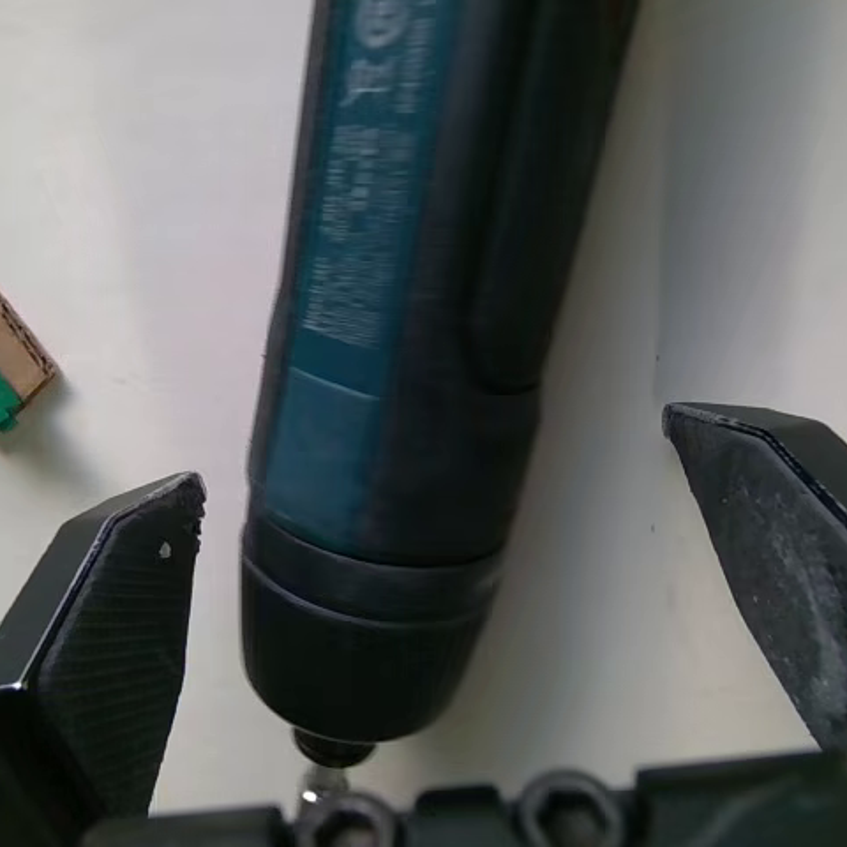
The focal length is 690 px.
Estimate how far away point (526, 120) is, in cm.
7.0
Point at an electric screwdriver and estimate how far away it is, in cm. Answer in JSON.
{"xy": [456, 113], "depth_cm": 6.9}
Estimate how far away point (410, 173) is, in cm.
7.4
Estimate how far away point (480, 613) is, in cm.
9.7
